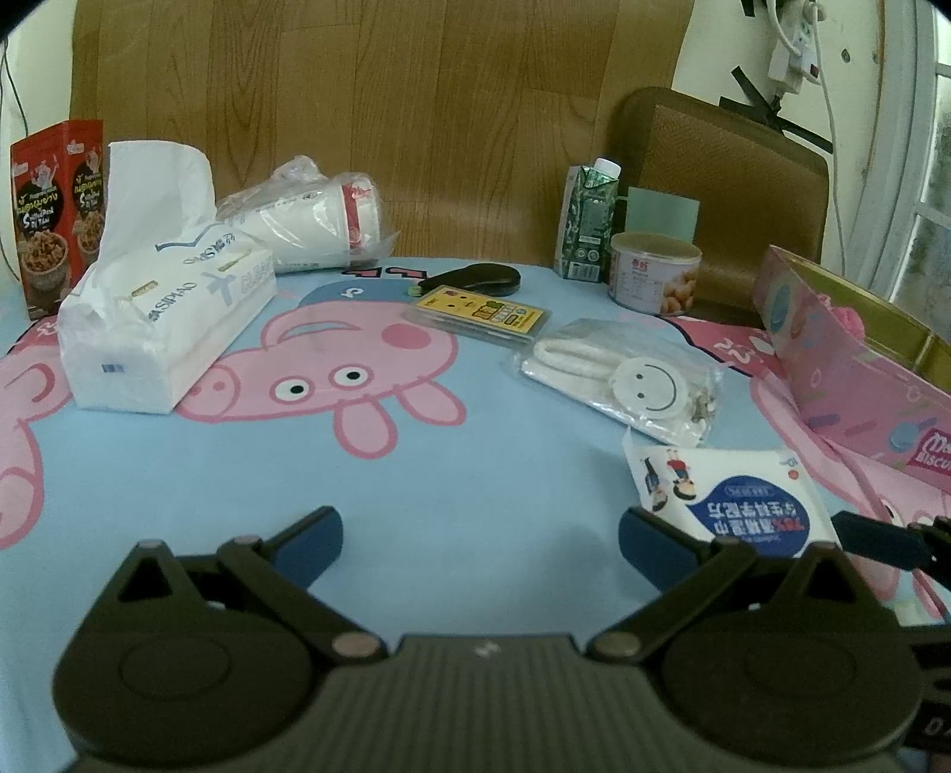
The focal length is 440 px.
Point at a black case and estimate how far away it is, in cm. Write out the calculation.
Position in the image: (476, 280)
Edge pixels: (424, 278), (521, 280)
Apparent size = √((521 − 424)² + (280 − 278)²) = 97 px
True size ≈ 7.9 cm
Distance = focal length × true size / apparent size = 440 × 7.9 / 97 = 35.8 cm
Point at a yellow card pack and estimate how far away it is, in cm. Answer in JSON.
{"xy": [476, 313], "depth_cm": 28.7}
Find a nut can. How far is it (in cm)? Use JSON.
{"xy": [651, 274], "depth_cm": 34.3}
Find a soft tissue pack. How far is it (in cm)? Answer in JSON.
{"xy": [167, 321], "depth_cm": 17.2}
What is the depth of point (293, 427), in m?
0.19
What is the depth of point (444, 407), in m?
0.22
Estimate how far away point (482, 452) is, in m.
0.19
